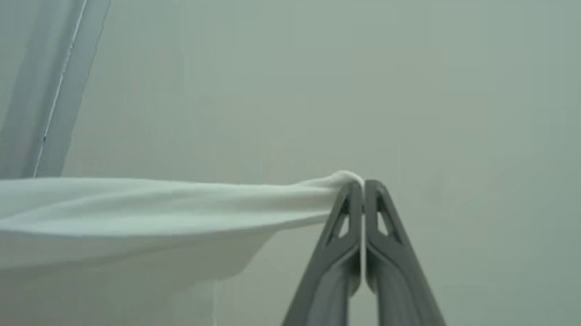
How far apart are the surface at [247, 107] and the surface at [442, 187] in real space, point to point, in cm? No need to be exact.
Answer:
Somewhere around 27 centimetres.
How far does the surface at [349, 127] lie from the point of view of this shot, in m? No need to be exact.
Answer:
0.45 metres or so.
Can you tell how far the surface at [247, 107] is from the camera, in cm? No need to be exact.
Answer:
Looks like 45 centimetres.
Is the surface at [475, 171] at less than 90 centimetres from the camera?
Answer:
yep
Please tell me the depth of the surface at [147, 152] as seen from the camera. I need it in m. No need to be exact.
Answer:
It's 0.45 metres away.
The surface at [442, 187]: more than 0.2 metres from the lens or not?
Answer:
yep
